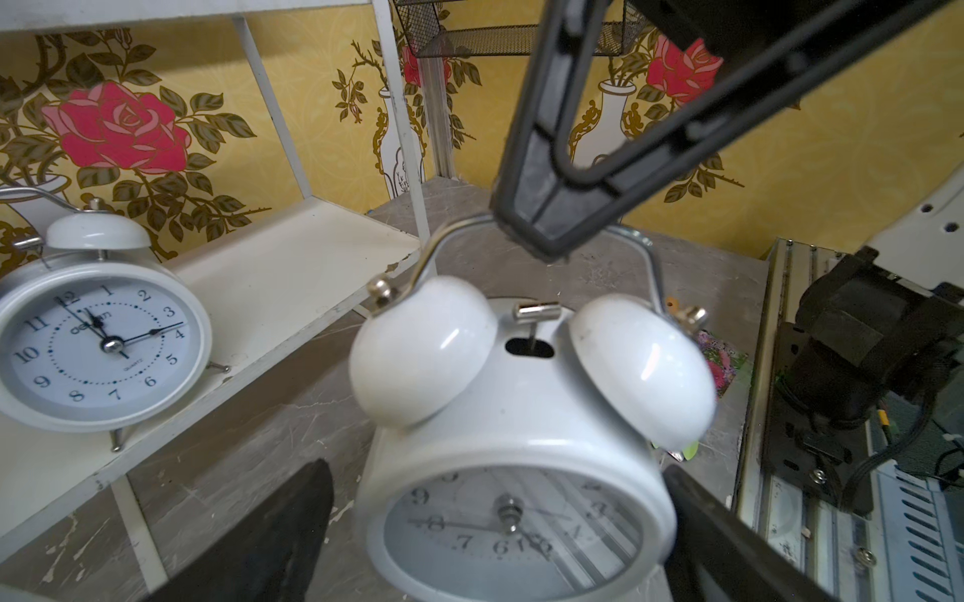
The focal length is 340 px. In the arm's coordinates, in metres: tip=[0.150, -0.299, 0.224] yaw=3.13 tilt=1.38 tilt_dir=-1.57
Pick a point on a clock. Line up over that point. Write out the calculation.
Clock: at (105, 327)
Where the gripper would land: (485, 481)
Gap right in the image ~ -0.181 m
Gap up in the image ~ 0.072 m
Image right, in the arm's axes = (cos(yaw), sin(yaw)) = (cos(3.13), sin(3.13)) = (-1.000, 0.012)
Image up, in the arm's axes = (-sin(yaw), cos(yaw)) = (-0.012, -1.000)
Move = gap right * image right + gap up * image up = -0.181 * (-1.000, 0.012) + 0.072 * (-0.012, -1.000) = (0.180, -0.074) m
Goal = tip + move = (0.150, -0.299) + (0.180, -0.074) = (0.330, -0.373) m
Length of the move = sqrt(0.180**2 + (-0.074)**2) = 0.195 m
Lined up before the move (within 0.02 m)? 0.195 >= 0.02, so no
